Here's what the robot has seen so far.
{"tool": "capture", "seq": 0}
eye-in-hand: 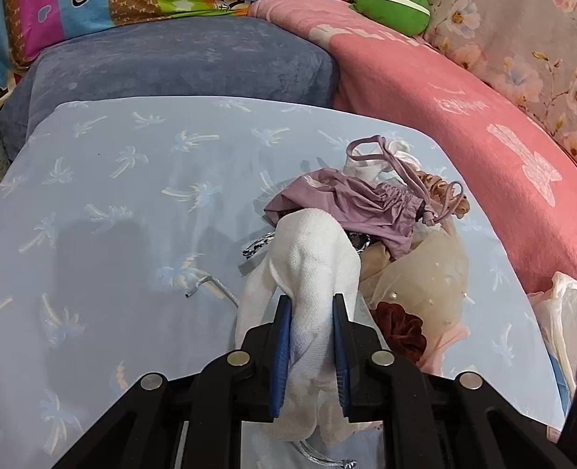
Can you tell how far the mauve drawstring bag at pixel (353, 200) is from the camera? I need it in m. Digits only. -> 0.219
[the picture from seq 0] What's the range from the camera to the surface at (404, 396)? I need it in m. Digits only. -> 0.060
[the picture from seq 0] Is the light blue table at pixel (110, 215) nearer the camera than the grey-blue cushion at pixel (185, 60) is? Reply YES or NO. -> YES.
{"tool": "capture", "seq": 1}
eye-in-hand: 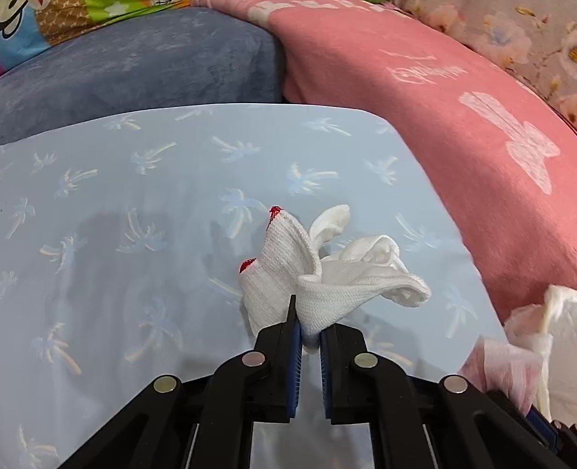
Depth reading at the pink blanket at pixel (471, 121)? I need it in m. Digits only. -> 0.338
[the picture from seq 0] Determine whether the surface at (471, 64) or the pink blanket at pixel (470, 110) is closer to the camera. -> pink blanket at pixel (470, 110)
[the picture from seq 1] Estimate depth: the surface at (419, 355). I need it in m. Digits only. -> 0.199
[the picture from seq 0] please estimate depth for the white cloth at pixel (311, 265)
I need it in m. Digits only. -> 0.114
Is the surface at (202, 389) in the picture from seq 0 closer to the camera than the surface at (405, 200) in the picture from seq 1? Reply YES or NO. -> YES.
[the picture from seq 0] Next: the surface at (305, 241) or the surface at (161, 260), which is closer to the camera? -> surface at (305, 241)
